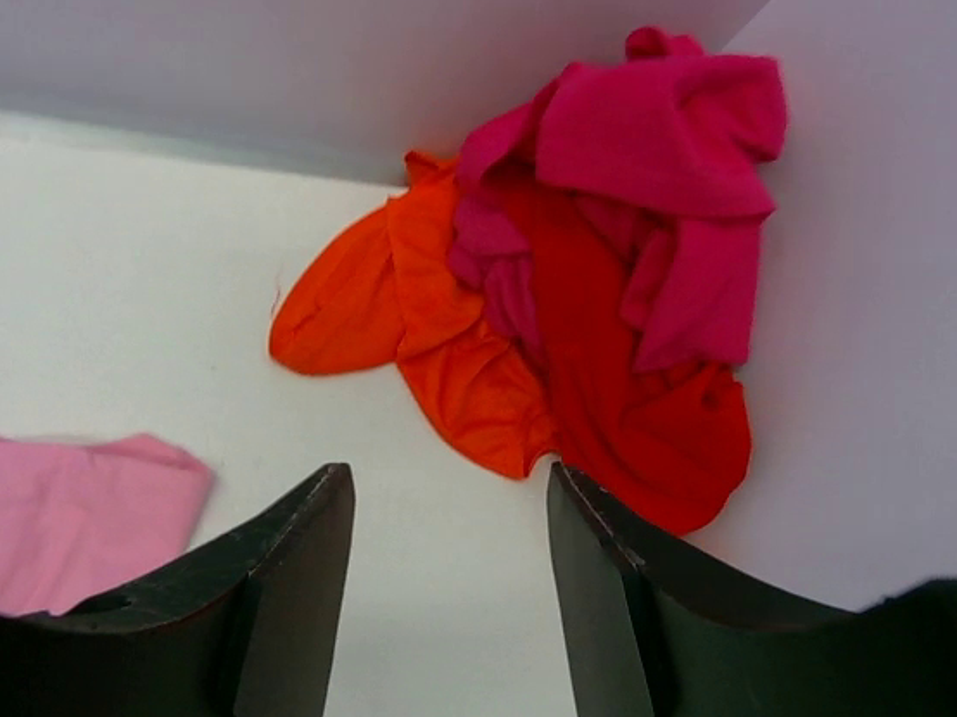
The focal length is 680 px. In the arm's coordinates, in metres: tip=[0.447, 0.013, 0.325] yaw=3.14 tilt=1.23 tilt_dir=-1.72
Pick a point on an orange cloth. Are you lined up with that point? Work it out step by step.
Orange cloth: at (377, 301)
Going straight down, the gripper lands at: (258, 575)
Error right in the picture ~ 0.070 m
Error up in the picture ~ 0.205 m
Picture right, in the arm's axes = (cos(yaw), sin(yaw)) = (cos(3.14), sin(3.14)) = (-1.000, 0.002)
Picture up, in the arm's axes = (-sin(yaw), cos(yaw)) = (-0.002, -1.000)
Move = error right * picture right + error up * picture up = 0.070 * (-1.000, 0.002) + 0.205 * (-0.002, -1.000) = (-0.070, -0.205) m
New position = tip + move = (0.447, 0.013) + (-0.070, -0.205) = (0.377, -0.192) m
Length of the move = sqrt((-0.070)**2 + (-0.205)**2) = 0.217 m
Lined up (within 0.02 m)? 0.217 >= 0.02, so no
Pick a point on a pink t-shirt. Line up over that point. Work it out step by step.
Pink t-shirt: at (16, 526)
Going straight down, the gripper lands at: (258, 575)
Error right in the picture ~ -0.142 m
Error up in the picture ~ 0.024 m
Picture right, in the arm's axes = (cos(yaw), sin(yaw)) = (cos(3.14), sin(3.14)) = (-1.000, 0.002)
Picture up, in the arm's axes = (-sin(yaw), cos(yaw)) = (-0.002, -1.000)
Move = error right * picture right + error up * picture up = -0.142 * (-1.000, 0.002) + 0.024 * (-0.002, -1.000) = (0.142, -0.024) m
New position = tip + move = (0.447, 0.013) + (0.142, -0.024) = (0.589, -0.011) m
Length of the move = sqrt(0.142**2 + (-0.024)**2) = 0.144 m
Lined up before moving (within 0.02 m)? 0.144 >= 0.02, so no
